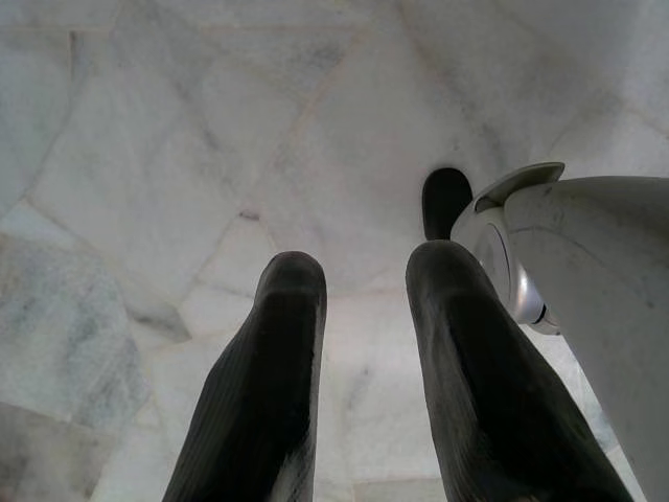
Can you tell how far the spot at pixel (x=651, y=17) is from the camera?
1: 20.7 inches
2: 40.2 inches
1: 20.7 inches
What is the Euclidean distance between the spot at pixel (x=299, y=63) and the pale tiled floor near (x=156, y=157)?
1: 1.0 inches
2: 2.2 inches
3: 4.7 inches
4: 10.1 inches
4: 10.1 inches
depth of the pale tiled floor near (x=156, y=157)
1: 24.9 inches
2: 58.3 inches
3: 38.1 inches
1: 24.9 inches
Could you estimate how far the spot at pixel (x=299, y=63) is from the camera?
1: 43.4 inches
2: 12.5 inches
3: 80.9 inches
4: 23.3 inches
4: 23.3 inches
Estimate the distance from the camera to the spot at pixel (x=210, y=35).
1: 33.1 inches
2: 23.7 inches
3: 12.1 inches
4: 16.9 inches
2: 23.7 inches
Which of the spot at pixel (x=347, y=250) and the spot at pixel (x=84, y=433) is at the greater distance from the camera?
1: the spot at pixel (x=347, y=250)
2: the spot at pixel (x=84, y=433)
2: the spot at pixel (x=84, y=433)
